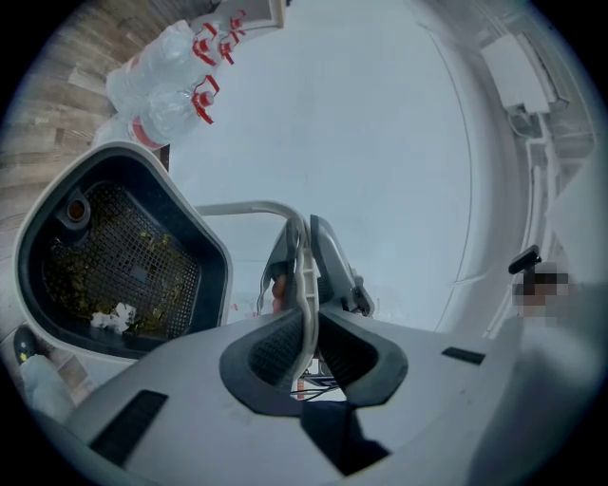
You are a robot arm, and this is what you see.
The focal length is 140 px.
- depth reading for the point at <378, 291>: 75.1 cm
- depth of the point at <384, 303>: 76.3 cm
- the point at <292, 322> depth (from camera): 9.1 cm
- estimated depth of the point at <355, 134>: 60.2 cm
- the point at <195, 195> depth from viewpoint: 63.0 cm
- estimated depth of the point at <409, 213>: 70.0 cm
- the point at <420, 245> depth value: 74.1 cm
